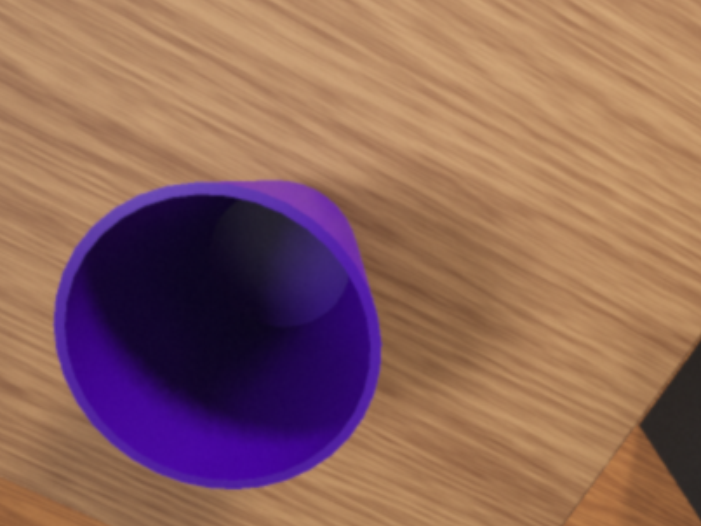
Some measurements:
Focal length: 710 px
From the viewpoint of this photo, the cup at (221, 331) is 11 in away.
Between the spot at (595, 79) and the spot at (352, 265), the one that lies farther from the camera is the spot at (595, 79).
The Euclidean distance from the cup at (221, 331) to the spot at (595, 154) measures 6 in.
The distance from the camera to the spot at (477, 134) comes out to 11 in.
